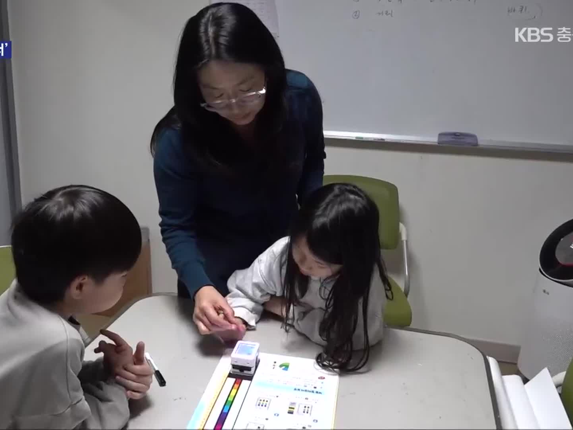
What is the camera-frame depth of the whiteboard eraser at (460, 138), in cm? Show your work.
Edge pixels: (437, 137), (478, 140)
Actual span across the line of sight: about 16.6 cm
Span in the image = sqrt((478 - 437)^2 + (140 - 137)^2) = 41 px
Focal length: about 570 px
Distance from the camera = focal length * actual span / span in the image = 570 * 16.6 / 41 = 230.8 cm
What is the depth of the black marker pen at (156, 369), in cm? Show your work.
Edge pixels: (146, 352), (164, 386)
Actual span across the line of sight: about 7.2 cm
Span in the image = sqrt((164 - 146)^2 + (386 - 352)^2) = 38 px
Distance from the camera = focal length * actual span / span in the image = 570 * 7.2 / 38 = 108.0 cm
